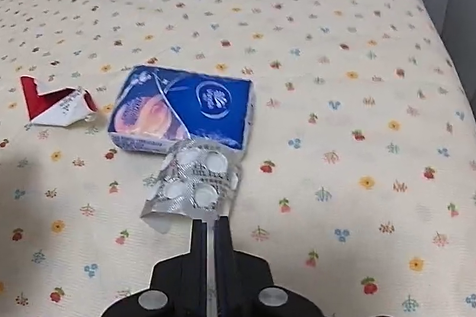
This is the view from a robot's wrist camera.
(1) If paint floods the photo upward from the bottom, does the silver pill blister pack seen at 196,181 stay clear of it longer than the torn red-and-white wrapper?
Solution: no
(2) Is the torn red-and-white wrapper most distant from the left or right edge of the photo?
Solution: right
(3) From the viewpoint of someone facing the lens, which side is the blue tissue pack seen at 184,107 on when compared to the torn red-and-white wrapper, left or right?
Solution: left
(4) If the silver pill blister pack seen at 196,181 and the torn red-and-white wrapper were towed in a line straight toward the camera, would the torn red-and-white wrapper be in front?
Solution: no
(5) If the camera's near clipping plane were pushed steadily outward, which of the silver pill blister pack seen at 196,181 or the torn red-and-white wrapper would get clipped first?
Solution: the silver pill blister pack
